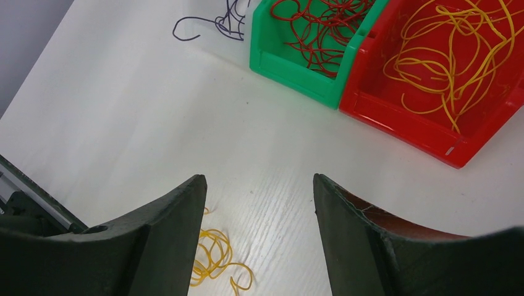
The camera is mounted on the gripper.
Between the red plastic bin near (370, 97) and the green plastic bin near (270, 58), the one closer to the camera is the red plastic bin.
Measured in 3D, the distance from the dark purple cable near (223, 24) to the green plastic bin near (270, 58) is 14.6 cm.
